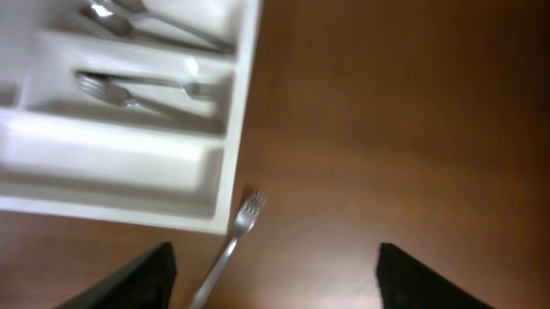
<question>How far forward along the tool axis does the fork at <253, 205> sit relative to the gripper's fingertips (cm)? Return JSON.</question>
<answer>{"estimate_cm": 25.3}</answer>
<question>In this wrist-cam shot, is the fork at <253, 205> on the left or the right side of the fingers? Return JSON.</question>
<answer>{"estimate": "left"}</answer>
